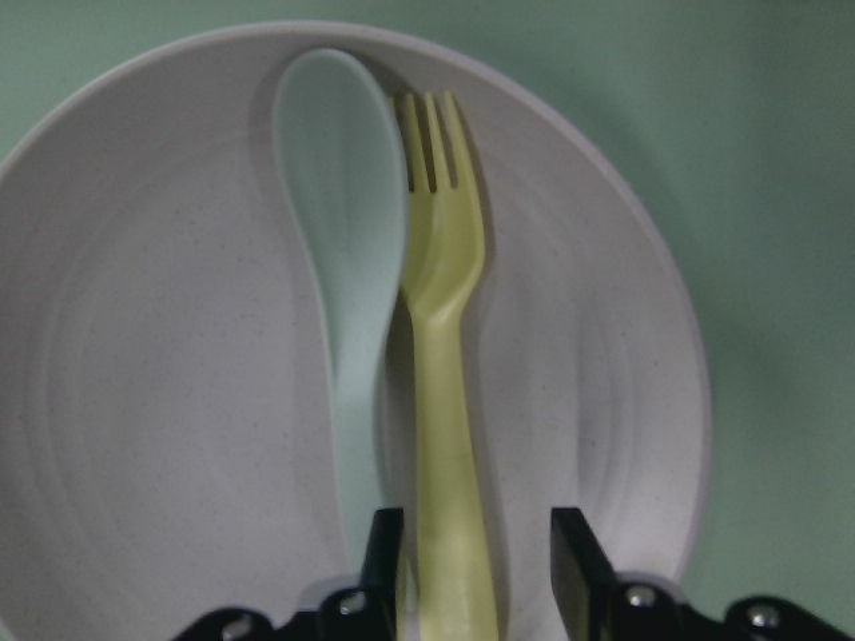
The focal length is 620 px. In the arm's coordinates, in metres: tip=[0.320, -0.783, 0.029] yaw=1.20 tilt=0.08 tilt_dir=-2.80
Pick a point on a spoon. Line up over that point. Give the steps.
Spoon: pixel (337, 139)
Where the gripper would land: (476, 533)
Gap right in the picture: about -0.034 m
Gap up in the picture: about 0.107 m
Picture right, in the arm's axes = (cos(yaw), sin(yaw)) = (cos(1.20), sin(1.20)) = (0.362, 0.932)
Picture up, in the arm's axes = (-sin(yaw), cos(yaw)) = (-0.932, 0.362)
Move = gap right * picture right + gap up * picture up = -0.034 * (0.362, 0.932) + 0.107 * (-0.932, 0.362) = (-0.112, 0.007) m
Target = tip + move = (0.320, -0.783) + (-0.112, 0.007) = (0.208, -0.776) m
Distance to move = sqrt((-0.112)^2 + 0.007^2) = 0.112 m
Lined up to begin with (within 0.02 m)? 0.112 >= 0.02, so no
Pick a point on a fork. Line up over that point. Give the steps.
Fork: pixel (444, 266)
Where the gripper would land: (476, 533)
Gap right in the picture: about -0.007 m
Gap up in the picture: about 0.072 m
Picture right, in the arm's axes = (cos(yaw), sin(yaw)) = (cos(1.20), sin(1.20)) = (0.362, 0.932)
Picture up, in the arm's axes = (-sin(yaw), cos(yaw)) = (-0.932, 0.362)
Move = gap right * picture right + gap up * picture up = -0.007 * (0.362, 0.932) + 0.072 * (-0.932, 0.362) = (-0.070, 0.020) m
Target = tip + move = (0.320, -0.783) + (-0.070, 0.020) = (0.250, -0.763) m
Distance to move = sqrt((-0.070)^2 + 0.020^2) = 0.073 m
Lined up to begin with (within 0.02 m)? 0.073 >= 0.02, so no
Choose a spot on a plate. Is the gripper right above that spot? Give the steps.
Plate: pixel (167, 490)
Where the gripper would land: (476, 533)
Gap right in the picture: about -0.090 m
Gap up in the picture: about 0.009 m
Picture right, in the arm's axes = (cos(yaw), sin(yaw)) = (cos(1.20), sin(1.20)) = (0.362, 0.932)
Picture up, in the arm's axes = (-sin(yaw), cos(yaw)) = (-0.932, 0.362)
Move = gap right * picture right + gap up * picture up = -0.090 * (0.362, 0.932) + 0.009 * (-0.932, 0.362) = (-0.041, -0.081) m
Target = tip + move = (0.320, -0.783) + (-0.041, -0.081) = (0.279, -0.864) m
Distance to move = sqrt((-0.041)^2 + (-0.081)^2) = 0.091 m
Lined up (within 0.02 m)? 0.091 >= 0.02, so no
